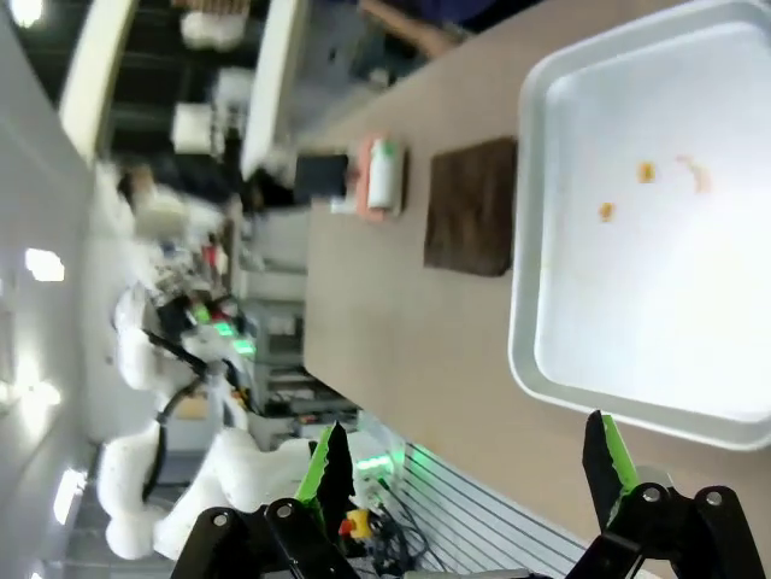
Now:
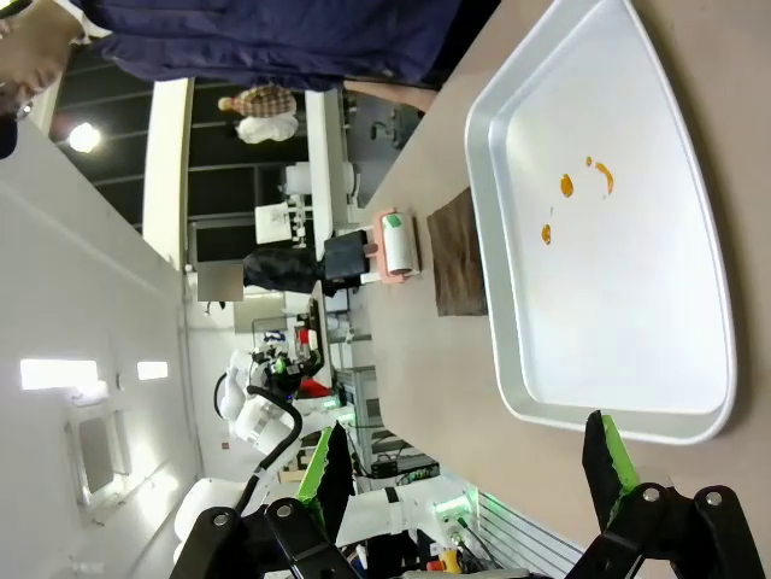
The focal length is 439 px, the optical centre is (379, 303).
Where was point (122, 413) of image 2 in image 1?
[14, 315]
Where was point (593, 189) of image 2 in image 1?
[679, 185]
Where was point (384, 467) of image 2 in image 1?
[277, 407]
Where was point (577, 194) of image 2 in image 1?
[657, 184]
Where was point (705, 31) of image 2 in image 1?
out of view
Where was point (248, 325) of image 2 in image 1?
[148, 235]
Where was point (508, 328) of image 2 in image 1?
[532, 298]
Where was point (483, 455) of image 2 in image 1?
[455, 423]
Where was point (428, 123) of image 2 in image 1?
[455, 61]
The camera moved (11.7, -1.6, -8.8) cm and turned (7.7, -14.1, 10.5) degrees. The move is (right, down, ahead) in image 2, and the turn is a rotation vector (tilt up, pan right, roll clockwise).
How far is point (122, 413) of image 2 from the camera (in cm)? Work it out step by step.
Match in image 1: (14, 315)
Lens distortion: too large to triangulate
Depth by eye ≈ 322.3 cm
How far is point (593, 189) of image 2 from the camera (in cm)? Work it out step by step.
Match in image 1: (679, 185)
Lens distortion: too large to triangulate
Depth by eye ≈ 32.8 cm
